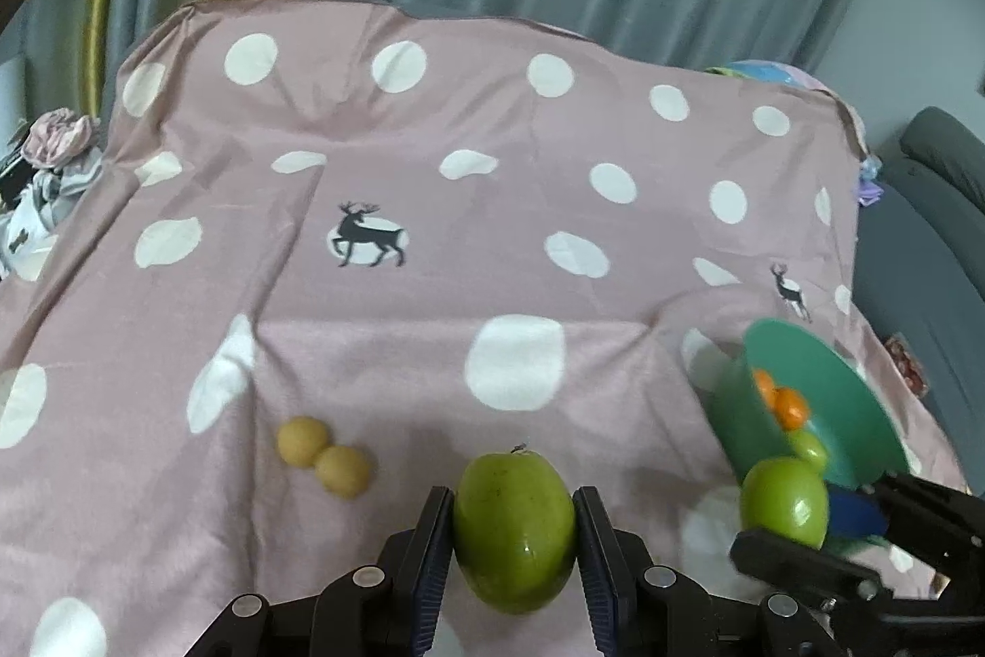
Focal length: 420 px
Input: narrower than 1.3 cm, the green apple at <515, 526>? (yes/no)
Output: No
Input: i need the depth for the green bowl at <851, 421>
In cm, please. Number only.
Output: 30.3
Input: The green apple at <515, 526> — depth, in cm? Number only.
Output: 9.6
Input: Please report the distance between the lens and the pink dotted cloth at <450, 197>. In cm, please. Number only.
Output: 39.4
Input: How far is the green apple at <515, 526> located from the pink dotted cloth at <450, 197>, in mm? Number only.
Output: 383
